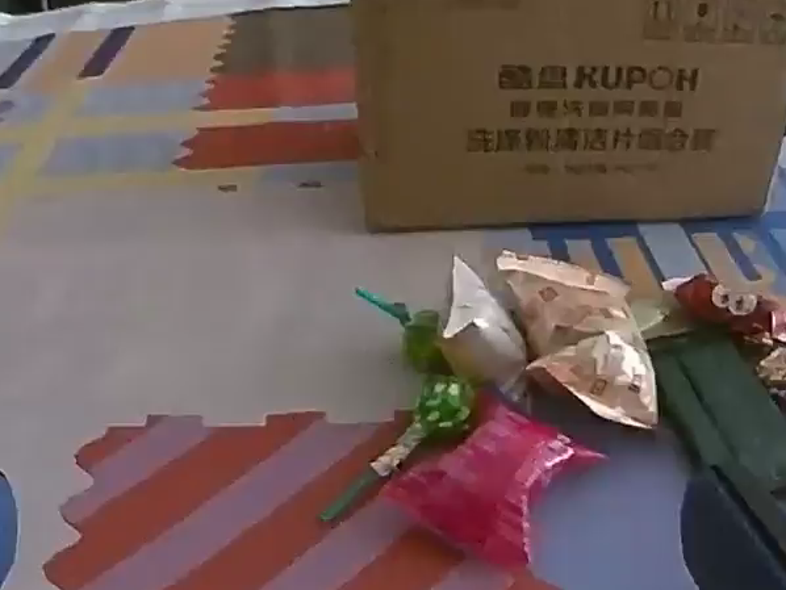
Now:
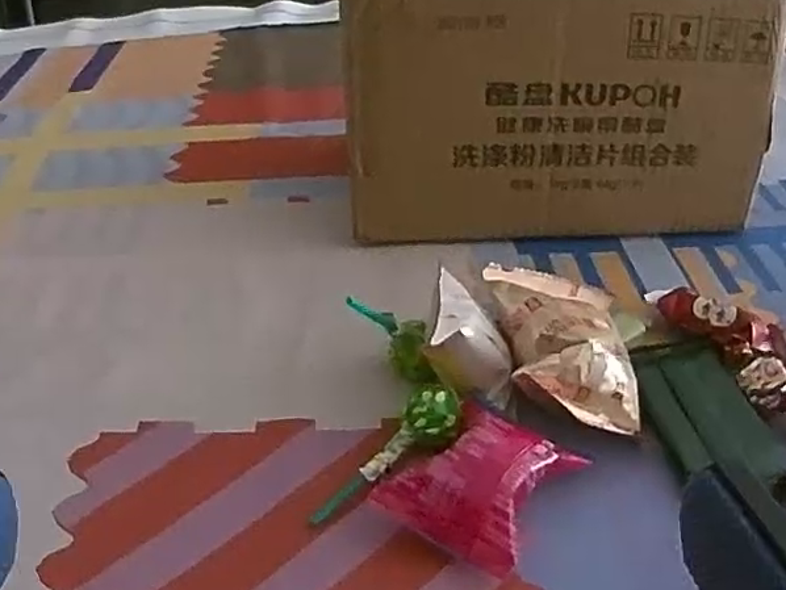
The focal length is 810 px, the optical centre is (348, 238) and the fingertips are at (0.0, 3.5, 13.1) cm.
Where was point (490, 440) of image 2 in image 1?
[504, 434]
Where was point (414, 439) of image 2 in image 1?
[427, 433]
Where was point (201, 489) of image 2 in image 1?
[210, 484]
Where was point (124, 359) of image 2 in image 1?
[130, 351]
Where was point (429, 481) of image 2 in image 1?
[441, 476]
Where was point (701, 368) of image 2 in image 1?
[719, 359]
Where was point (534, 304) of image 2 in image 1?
[549, 293]
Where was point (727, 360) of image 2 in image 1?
[746, 350]
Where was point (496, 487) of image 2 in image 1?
[510, 483]
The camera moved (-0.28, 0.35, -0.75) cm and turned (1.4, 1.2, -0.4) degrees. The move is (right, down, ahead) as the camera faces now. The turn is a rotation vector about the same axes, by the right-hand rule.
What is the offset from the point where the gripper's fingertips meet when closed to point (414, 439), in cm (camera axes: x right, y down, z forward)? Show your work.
Same point in image 1: (427, 433)
Lens distortion: small
Without the rotation = (427, 433) rotated by (-1.4, -1.2, 0.4) degrees = (409, 454)
Shift in y = 454 - 439 = 15 px
Pixels from centre = 454 - 238 = 216 px
Depth = (focal length * move down - pixels from centre * move ahead) / shift = (810 * 0.35 - 216 * (-0.75)) / 15 = (283.5 - (-162)) / 15 = 445.5 / 15 = 29.7 cm
Right of the camera ~ 2.5 cm
Down from the camera ~ 7.6 cm
Offset = (right, down, depth) - fingertips = (2.5, 7.6, 29.7) - (0.0, 3.5, 13.1) = (2.5, 4.1, 16.6) cm
If I closed now, would that point be between the fingertips? no
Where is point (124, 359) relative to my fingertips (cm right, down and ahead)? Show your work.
Same point in image 1: (130, 351)
Lens distortion: too large to triangulate
Depth by eye ~ 36.8 cm
Right of the camera ~ -10.5 cm
Down from the camera ~ 5.7 cm
Offset = (right, down, depth) - fingertips = (-10.5, 5.7, 36.8) - (0.0, 3.5, 13.1) = (-10.5, 2.2, 23.7) cm
If I closed now, would that point be between the fingertips? no
